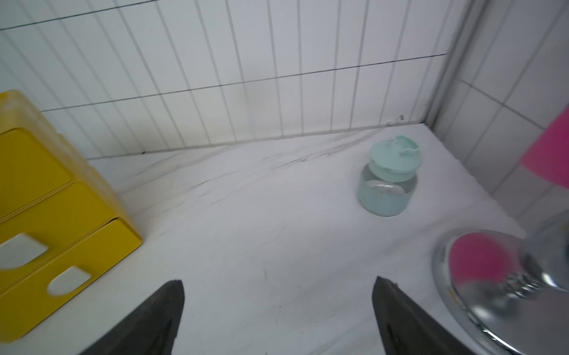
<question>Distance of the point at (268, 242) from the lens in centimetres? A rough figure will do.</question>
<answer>33 centimeters</answer>
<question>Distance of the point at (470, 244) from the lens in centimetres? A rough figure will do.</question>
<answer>26 centimeters</answer>
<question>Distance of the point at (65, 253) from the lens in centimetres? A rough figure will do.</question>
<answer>27 centimeters</answer>
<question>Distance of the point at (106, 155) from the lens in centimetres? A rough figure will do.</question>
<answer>61 centimeters</answer>
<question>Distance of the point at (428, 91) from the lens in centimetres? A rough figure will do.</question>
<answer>47 centimeters</answer>
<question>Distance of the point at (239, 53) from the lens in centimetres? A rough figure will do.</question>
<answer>43 centimeters</answer>
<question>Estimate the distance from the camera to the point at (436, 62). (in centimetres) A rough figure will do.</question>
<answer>43 centimeters</answer>
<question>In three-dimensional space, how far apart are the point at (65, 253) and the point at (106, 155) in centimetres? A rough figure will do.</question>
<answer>45 centimeters</answer>
